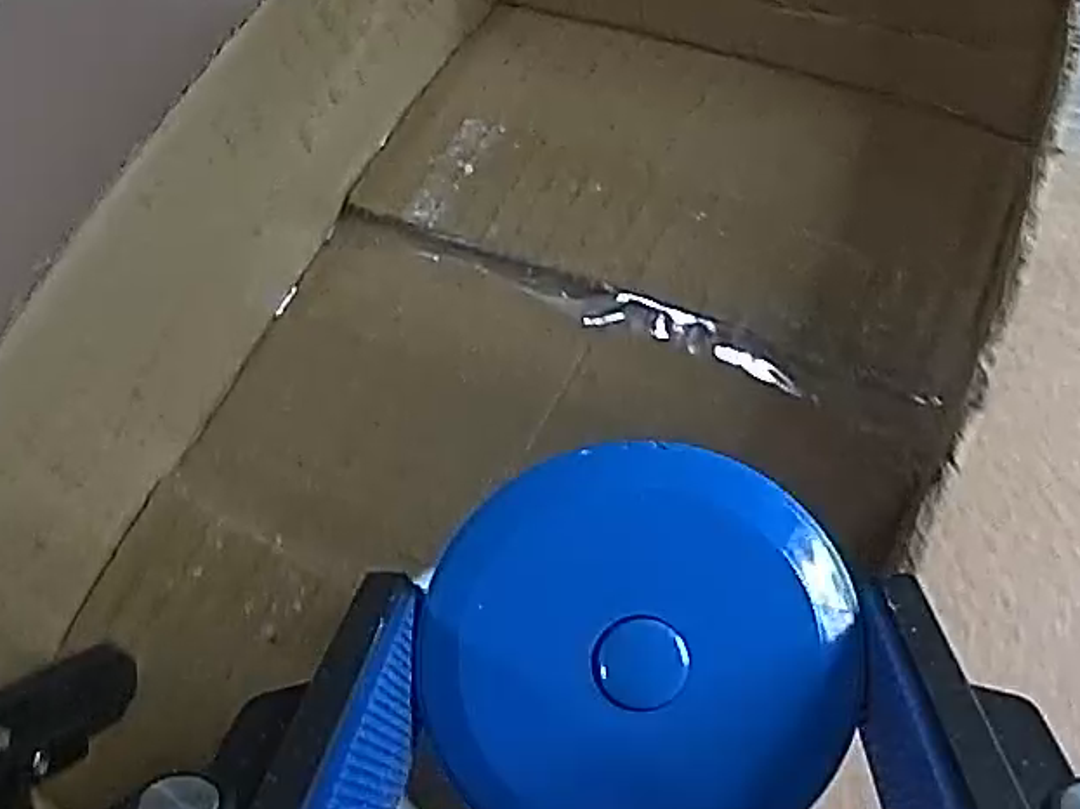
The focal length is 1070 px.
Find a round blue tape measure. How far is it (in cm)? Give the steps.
Position in the image: (634, 632)
Endpoints: (417, 663), (862, 663)
Span in the image = 862 - 417 = 445 px
Actual span: about 4.7 cm
Depth = focal length * actual span / span in the image = 1070 * 4.7 / 445 = 11.3 cm
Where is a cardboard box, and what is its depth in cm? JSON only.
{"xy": [596, 139], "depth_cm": 26.9}
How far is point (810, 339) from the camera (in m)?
0.23
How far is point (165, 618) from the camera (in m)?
0.21
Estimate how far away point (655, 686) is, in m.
0.10
